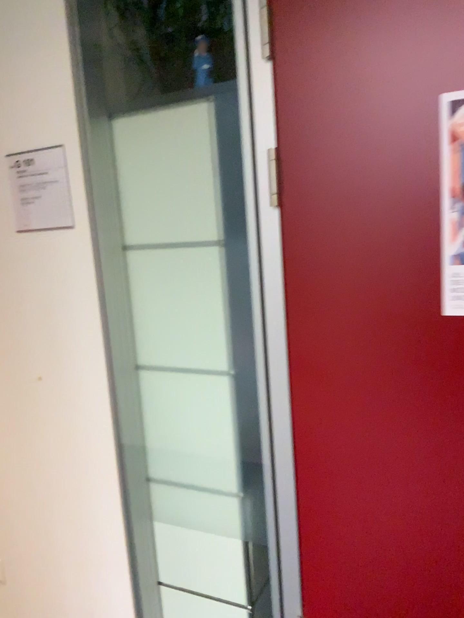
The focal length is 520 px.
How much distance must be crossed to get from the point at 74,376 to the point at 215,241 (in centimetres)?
57

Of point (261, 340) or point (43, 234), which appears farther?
point (43, 234)

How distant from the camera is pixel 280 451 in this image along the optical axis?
123cm

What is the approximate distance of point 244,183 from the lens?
3.96 feet

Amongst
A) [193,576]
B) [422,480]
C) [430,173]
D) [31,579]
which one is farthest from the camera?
[31,579]

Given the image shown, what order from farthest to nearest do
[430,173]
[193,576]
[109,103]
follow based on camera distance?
[193,576] > [109,103] > [430,173]

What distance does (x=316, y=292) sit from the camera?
3.72 feet

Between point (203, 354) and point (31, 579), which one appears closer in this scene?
point (203, 354)

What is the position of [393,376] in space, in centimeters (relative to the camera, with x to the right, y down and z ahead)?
(34, 16, 109)

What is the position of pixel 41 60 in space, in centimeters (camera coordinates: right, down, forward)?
(-50, -63, 135)

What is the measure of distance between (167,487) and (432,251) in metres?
1.04

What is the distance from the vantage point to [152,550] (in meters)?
1.61

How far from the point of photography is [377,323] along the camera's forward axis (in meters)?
1.09

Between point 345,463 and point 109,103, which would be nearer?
point 345,463

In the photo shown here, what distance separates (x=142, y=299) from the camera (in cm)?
147

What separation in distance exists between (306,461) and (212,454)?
1.13 feet

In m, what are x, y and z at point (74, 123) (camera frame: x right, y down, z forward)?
(-0.40, -0.46, 1.33)

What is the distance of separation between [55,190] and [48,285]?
10.5 inches

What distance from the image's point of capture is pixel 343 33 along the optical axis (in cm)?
102

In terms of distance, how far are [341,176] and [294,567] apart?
937 millimetres

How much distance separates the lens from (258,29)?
3.52ft

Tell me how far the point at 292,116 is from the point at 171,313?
0.62 metres

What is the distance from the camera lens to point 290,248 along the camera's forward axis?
1142 millimetres
